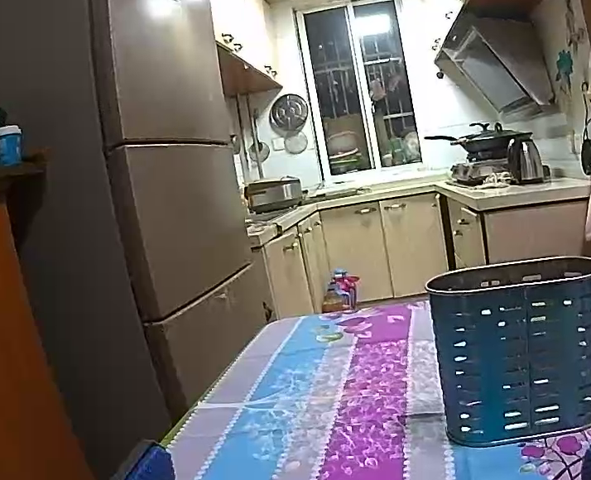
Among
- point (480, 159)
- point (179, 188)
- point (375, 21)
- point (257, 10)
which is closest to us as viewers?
point (179, 188)

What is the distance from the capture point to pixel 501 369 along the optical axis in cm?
37.9

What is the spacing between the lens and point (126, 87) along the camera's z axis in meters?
0.95

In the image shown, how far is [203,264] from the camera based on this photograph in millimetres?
1173

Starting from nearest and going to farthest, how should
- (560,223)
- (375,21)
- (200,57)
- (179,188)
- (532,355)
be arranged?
(532,355), (179,188), (200,57), (560,223), (375,21)

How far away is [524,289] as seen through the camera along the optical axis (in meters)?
0.37

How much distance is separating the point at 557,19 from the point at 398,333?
6.254ft

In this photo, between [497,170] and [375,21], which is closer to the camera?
[497,170]

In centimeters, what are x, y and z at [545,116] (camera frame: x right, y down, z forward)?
(123.7, -65.7, 230.8)

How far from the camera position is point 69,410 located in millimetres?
1061

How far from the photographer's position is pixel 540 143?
2.47 meters

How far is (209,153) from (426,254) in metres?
2.20

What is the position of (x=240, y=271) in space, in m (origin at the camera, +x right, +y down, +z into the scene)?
(-0.150, 0.082, 1.380)

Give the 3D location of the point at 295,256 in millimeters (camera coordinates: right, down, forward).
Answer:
(-2, 73, 2330)

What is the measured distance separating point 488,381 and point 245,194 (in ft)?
9.54

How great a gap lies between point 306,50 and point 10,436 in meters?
3.44

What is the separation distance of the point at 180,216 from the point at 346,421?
28.47 inches

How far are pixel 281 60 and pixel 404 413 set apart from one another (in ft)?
11.50

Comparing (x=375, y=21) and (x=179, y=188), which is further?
(x=375, y=21)

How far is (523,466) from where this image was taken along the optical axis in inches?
13.51

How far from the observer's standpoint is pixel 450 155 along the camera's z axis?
354.5 cm

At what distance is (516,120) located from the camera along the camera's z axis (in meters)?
2.83

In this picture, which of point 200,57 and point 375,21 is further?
point 375,21
